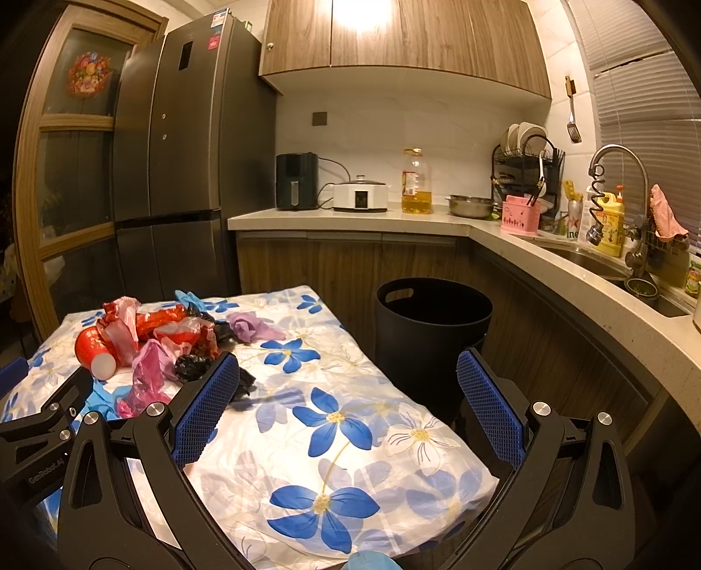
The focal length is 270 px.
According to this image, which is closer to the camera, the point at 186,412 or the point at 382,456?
the point at 186,412

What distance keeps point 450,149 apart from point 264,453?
1.607 m

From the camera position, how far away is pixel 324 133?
4.560ft

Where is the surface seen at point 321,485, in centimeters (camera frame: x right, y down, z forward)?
(-2.6, 20.8, 21.0)

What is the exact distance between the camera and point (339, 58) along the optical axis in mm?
937

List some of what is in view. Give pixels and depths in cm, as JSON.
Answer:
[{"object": "black bin", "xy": [432, 333], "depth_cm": 37.7}, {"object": "counter", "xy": [351, 217], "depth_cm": 98.6}]

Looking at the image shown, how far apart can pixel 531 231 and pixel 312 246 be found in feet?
2.788

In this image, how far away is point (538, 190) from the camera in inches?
28.35

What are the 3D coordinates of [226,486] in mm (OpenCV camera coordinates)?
(-122, 209, 187)

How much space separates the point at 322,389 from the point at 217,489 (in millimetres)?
195

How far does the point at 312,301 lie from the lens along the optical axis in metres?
0.651

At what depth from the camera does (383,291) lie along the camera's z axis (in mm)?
532

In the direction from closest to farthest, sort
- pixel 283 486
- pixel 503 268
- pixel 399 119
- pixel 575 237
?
1. pixel 283 486
2. pixel 503 268
3. pixel 575 237
4. pixel 399 119

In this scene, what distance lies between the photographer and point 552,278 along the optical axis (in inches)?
15.79

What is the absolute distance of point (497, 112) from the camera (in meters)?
1.203

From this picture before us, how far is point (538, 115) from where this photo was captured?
100.6cm

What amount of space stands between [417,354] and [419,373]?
0.128 ft

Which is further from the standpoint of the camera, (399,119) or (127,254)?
(399,119)
